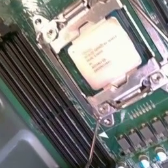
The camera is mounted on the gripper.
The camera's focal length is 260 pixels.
Q1. How far is point x=69, y=21 from the socket near x=106, y=41? A rough figure will do.
A1. 30 mm or so.

Q2. Say whether the socket near x=106, y=41 is located less than 90 mm from the camera that shot this. (yes/no)
A2. No

Q3. please estimate depth for point x=69, y=21
A rough figure will do.
A3. I'd estimate 188 mm.

